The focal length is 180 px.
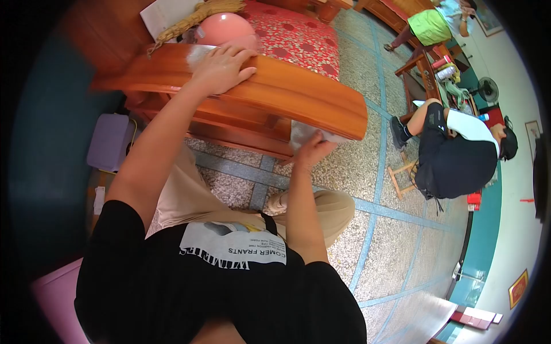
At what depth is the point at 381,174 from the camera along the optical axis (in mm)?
1091

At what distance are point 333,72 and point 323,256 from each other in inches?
24.76

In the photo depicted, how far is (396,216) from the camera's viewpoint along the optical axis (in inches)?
43.22

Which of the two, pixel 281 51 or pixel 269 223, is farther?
pixel 281 51

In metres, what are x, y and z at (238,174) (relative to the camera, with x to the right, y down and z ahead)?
(-0.195, -0.016, 0.871)

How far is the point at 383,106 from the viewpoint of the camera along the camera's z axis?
3.713 feet

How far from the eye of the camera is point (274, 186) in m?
0.911

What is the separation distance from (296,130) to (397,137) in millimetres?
1070

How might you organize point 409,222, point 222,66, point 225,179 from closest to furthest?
1. point 222,66
2. point 225,179
3. point 409,222

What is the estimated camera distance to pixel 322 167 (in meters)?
0.977

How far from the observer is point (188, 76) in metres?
0.268

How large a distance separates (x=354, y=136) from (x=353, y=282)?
1060 mm

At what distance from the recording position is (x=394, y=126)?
1092 millimetres

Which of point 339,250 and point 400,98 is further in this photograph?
point 400,98

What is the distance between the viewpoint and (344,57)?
41.91 inches

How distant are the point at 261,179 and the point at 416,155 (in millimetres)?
1398

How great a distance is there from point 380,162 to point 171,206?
1.235m

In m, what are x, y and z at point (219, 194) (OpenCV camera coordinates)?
(-0.286, 0.081, 0.840)

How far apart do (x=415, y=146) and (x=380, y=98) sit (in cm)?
56.1

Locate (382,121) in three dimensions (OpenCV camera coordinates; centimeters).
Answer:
(79.4, -43.0, 111.8)

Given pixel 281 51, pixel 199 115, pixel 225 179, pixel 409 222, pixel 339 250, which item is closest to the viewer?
pixel 199 115

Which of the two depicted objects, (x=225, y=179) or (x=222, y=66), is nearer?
(x=222, y=66)

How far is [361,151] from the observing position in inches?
41.38
